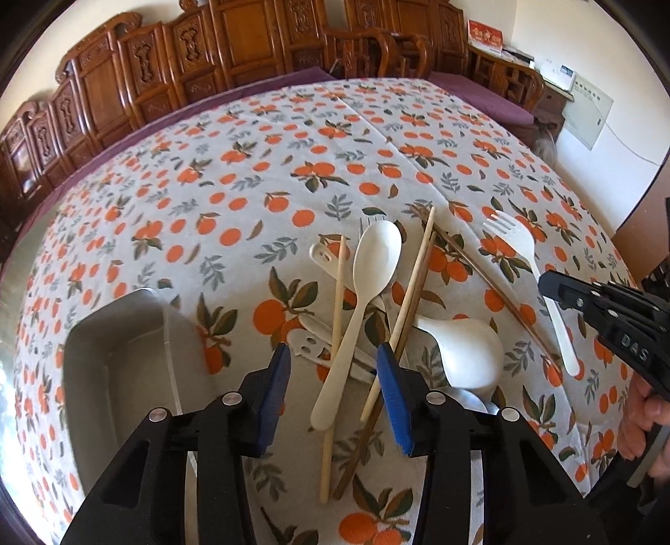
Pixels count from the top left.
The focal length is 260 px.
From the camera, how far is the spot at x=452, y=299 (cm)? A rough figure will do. The estimated depth of the spot at x=452, y=299 from the camera is 19 cm.
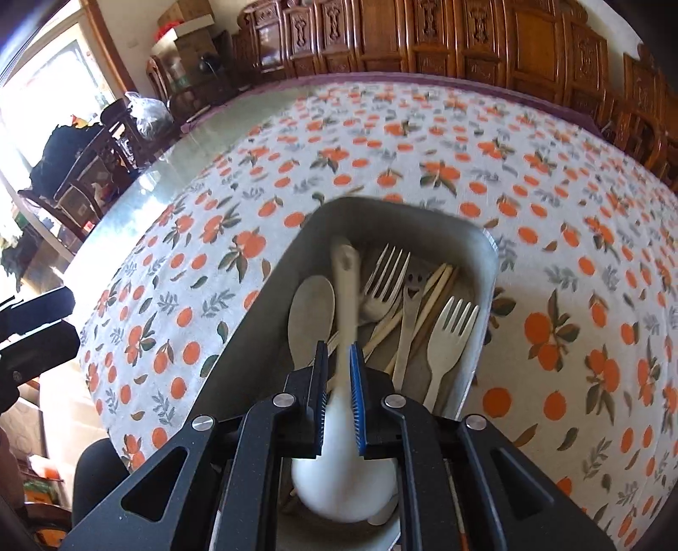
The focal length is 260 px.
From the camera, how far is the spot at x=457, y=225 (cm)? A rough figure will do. The estimated depth of the spot at x=457, y=225 from the camera is 15 cm.
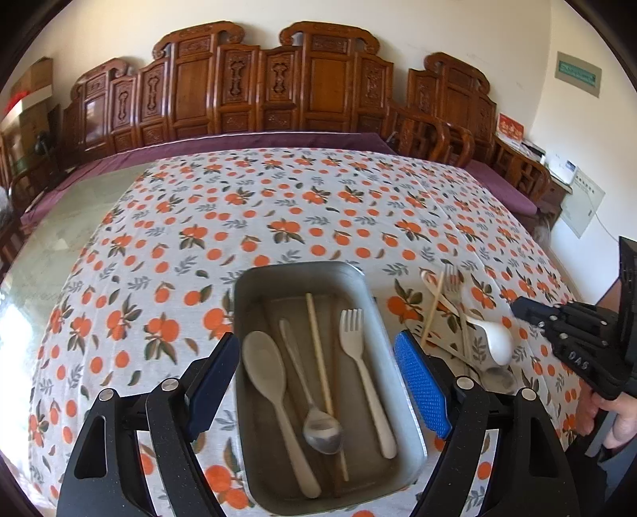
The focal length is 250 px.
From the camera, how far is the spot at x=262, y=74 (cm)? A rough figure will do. The estimated depth of the spot at x=262, y=74 from the camera is 91 cm.
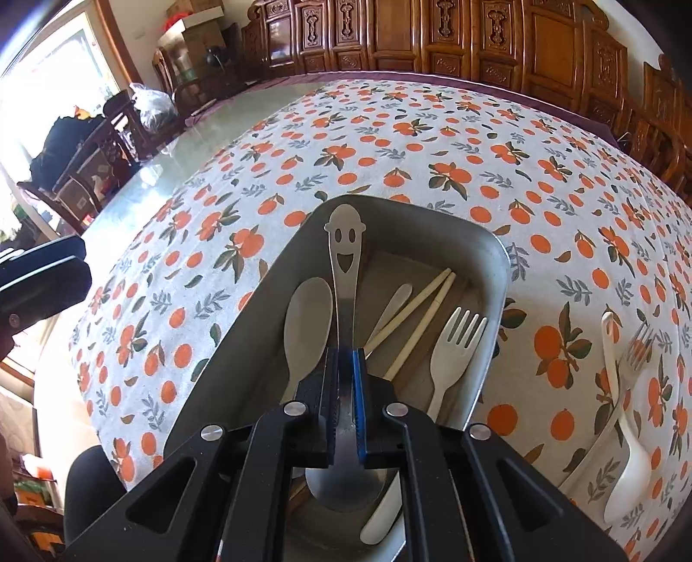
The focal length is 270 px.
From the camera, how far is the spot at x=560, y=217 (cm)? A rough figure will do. The estimated depth of the spot at x=560, y=217 from the camera is 19 cm.
